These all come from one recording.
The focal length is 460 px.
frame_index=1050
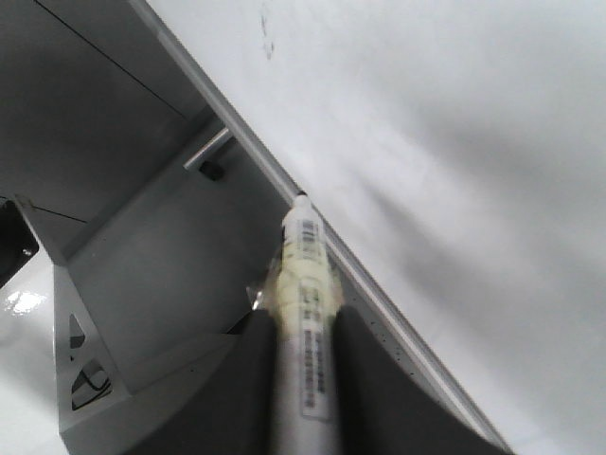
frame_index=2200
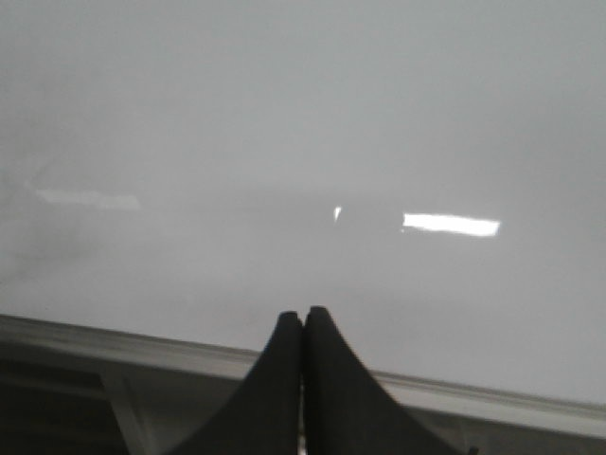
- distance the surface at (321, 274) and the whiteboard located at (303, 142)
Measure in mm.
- Roughly 83 mm.
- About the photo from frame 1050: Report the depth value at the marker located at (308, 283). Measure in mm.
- 122 mm from the camera.
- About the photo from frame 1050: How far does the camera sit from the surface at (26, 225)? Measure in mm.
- I'd estimate 522 mm.
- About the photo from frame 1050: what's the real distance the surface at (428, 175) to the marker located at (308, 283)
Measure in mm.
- Somewhere around 109 mm.
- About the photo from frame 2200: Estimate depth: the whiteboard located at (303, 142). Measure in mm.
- I'd say 289 mm.
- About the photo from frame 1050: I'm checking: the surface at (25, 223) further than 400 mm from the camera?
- Yes.
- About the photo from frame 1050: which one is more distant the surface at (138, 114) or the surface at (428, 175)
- The surface at (138, 114).
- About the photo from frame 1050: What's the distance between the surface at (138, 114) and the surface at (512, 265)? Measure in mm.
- About 1169 mm.
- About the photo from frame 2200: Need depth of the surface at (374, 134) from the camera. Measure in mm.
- 281 mm, roughly.
